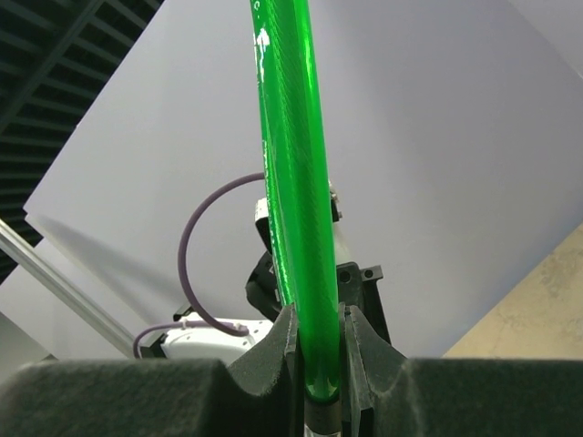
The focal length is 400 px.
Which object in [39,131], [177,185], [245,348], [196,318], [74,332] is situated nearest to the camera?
[245,348]

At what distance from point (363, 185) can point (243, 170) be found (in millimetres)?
259

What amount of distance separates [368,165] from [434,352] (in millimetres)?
428

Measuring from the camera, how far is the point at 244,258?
889 mm

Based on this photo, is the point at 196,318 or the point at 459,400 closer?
the point at 459,400

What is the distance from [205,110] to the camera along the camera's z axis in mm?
864

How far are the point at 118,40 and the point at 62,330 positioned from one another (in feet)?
7.267

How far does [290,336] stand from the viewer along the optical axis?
10.3 centimetres

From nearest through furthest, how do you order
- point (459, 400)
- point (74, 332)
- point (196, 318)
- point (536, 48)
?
point (459, 400)
point (196, 318)
point (536, 48)
point (74, 332)

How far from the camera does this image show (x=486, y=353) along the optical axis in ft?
2.211

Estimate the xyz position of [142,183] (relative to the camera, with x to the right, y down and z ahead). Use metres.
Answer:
(-0.329, -0.078, 0.916)

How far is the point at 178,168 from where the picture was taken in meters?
0.895

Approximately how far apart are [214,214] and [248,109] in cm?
23.7

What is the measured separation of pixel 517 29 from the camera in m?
0.714

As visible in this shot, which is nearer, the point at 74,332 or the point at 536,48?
the point at 536,48

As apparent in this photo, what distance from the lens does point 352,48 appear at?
77.7 cm

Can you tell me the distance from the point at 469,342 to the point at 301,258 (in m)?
0.773

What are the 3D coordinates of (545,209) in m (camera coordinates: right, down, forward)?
(0.509, -0.018, 0.745)

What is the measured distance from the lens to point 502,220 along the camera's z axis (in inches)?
30.05

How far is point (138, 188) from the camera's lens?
92.0cm

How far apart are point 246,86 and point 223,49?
0.089 metres

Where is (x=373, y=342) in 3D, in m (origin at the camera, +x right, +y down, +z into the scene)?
(0.020, 0.031, 0.096)

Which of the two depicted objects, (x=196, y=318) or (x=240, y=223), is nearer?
(x=196, y=318)
